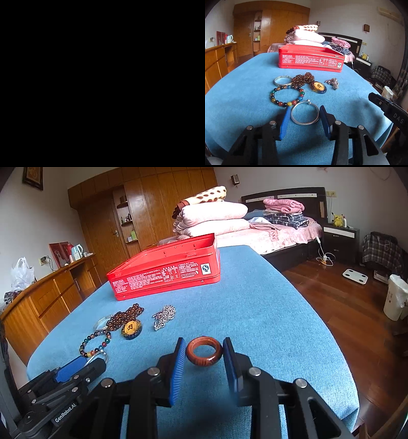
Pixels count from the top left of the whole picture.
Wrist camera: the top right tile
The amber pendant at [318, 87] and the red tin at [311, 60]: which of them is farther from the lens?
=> red tin
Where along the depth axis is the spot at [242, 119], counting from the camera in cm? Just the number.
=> 8.6
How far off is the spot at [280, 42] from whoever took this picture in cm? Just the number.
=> 312.2
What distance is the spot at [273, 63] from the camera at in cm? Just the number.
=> 31.0
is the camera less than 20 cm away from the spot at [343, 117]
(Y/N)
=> Y
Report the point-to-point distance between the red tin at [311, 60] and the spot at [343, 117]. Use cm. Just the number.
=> 20.5
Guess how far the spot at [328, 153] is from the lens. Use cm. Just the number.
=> 6.6
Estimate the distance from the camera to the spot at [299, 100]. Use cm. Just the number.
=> 14.2
